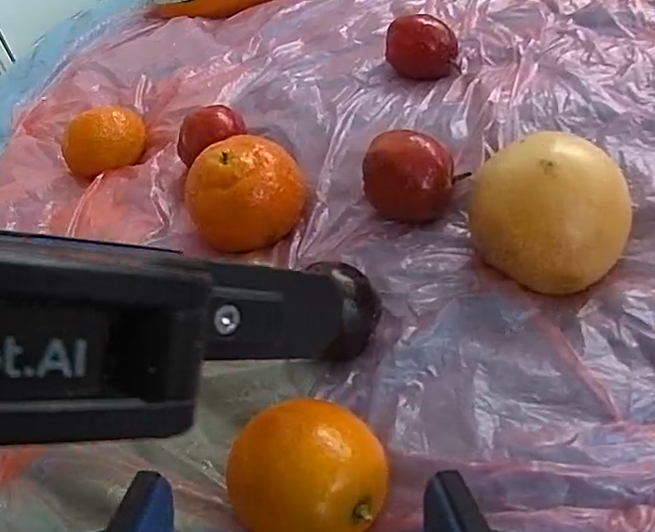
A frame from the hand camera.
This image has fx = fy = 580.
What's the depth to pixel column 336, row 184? 9 inches.
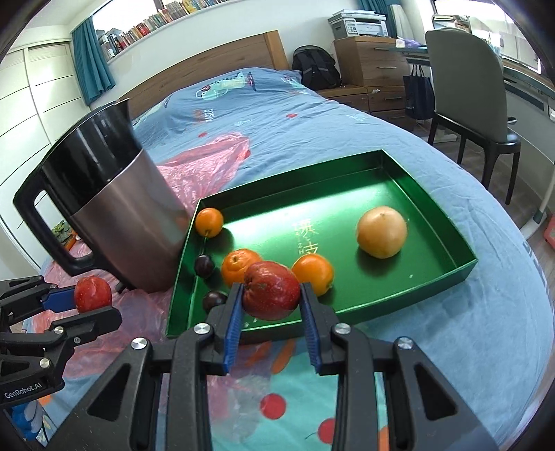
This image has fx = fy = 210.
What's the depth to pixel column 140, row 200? 8 inches.
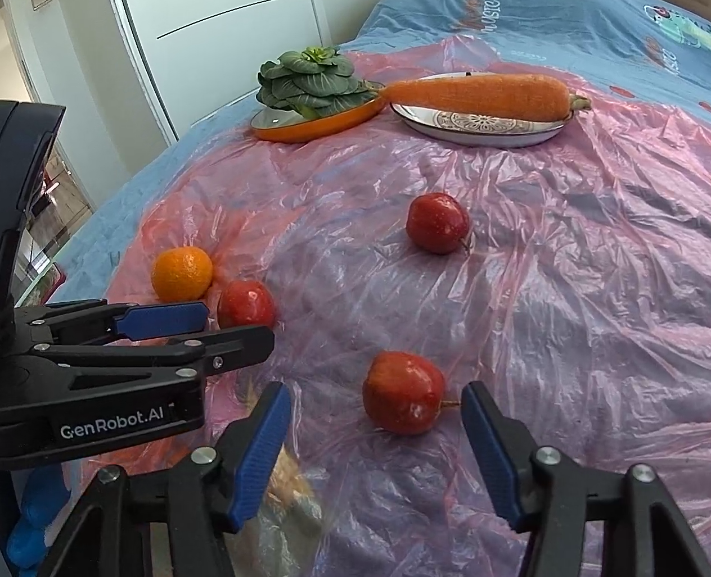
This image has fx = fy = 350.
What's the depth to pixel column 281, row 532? 4 inches.
